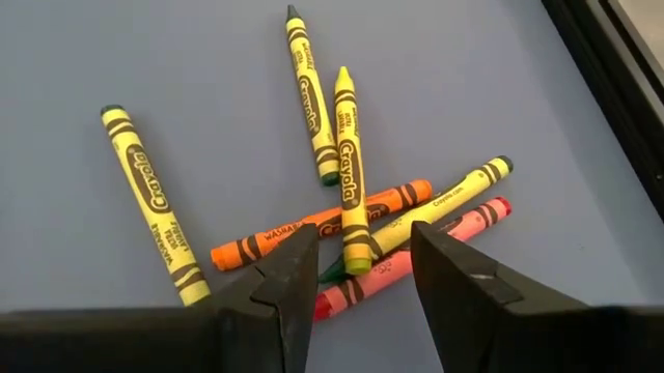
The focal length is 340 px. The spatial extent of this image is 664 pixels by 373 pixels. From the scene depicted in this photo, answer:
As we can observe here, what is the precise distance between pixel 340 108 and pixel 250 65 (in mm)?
46

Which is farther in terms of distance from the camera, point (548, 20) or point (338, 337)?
point (548, 20)

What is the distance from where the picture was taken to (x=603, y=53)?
165 mm

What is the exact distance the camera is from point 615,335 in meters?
0.04

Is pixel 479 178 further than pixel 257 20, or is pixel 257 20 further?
pixel 257 20

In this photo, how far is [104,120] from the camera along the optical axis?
0.402ft

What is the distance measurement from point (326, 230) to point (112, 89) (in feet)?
0.34

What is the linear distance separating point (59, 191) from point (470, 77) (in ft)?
0.58

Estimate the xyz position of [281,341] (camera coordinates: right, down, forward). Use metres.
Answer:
(-0.009, 0.029, 0.064)

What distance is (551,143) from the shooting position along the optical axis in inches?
6.05

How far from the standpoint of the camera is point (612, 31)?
6.46 inches

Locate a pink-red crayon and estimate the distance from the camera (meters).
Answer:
(390, 271), 0.117 meters

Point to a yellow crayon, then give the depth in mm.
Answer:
(349, 170), 123 mm

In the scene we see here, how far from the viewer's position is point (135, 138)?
12.2 centimetres

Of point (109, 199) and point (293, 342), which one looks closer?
point (293, 342)

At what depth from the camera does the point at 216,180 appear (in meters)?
0.13

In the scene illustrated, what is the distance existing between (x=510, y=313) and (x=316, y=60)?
5.10 inches

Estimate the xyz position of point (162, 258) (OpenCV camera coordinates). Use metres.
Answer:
(-0.057, 0.025, 0.113)

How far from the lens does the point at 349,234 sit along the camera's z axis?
0.11 meters

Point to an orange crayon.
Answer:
(322, 226)
